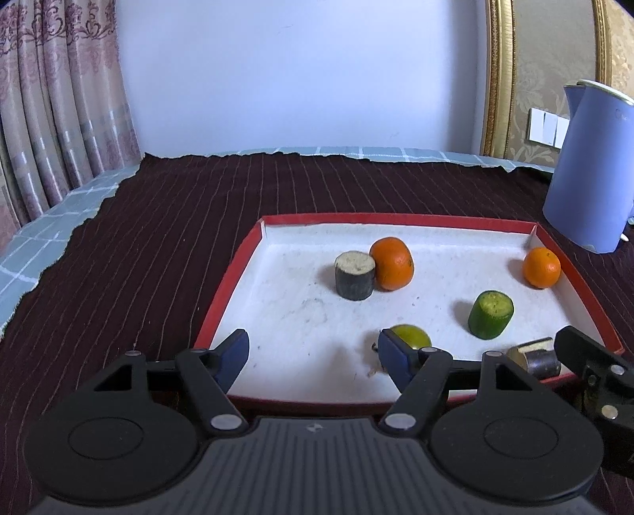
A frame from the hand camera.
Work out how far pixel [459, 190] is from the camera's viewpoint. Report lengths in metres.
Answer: 0.409 m
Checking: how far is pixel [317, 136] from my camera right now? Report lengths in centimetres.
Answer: 84.0 cm
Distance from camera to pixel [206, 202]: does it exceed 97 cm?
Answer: no
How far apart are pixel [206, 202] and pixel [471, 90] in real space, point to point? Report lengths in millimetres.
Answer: 743 mm
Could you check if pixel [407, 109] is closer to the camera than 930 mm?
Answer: yes
